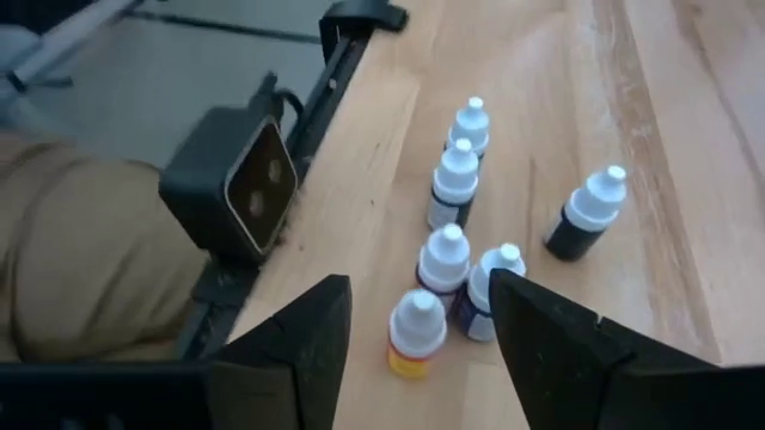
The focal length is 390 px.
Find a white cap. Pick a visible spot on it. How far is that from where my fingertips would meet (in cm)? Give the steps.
Where the fingertips would meet: at (422, 283), depth: about 10.9 cm
White cap: at (471, 121), depth: about 16.2 cm
Forward = object depth - fingertip depth = 16.2 - 10.9 = 5.3 cm
Right of the fingertips: about 2.6 cm
Down from the fingertips: about -5.9 cm
Straight-line distance = sqrt(forward^2 + right^2 + down^2) = sqrt(5.3^2 + 2.6^2 + (-5.9)^2) = 8.3 cm
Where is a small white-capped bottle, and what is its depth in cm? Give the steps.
Position in the image: (456, 173)
Edges: (433, 181), (476, 188)
Size in pixels = sqrt((476 - 433)^2 + (188 - 181)^2) = 44 px
Real size: about 1.7 cm
Distance from the camera = focal length * real size / size in pixels = 390 * 1.7 / 44 = 15.1 cm
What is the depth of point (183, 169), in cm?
13.1
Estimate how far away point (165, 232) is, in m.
0.451
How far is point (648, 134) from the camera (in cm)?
21.9
